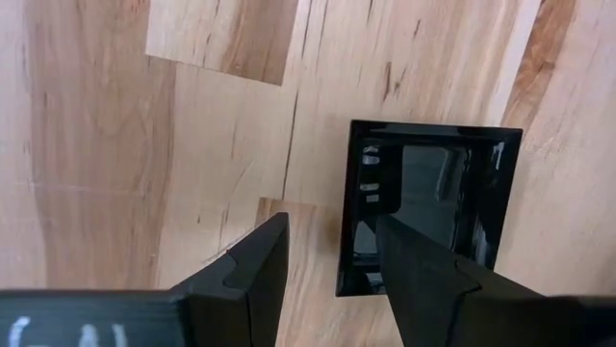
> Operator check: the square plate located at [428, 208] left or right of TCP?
Right.
